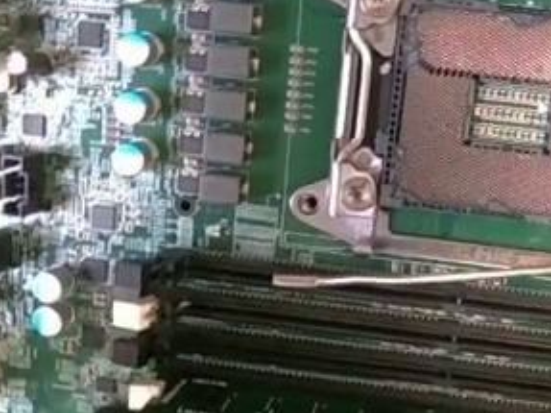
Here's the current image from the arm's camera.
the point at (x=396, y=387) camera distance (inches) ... 7.6
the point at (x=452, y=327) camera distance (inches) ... 7.4
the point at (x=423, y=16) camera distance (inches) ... 7.0
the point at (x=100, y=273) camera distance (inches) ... 8.1
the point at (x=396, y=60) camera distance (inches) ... 7.1
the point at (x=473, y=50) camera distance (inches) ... 7.0
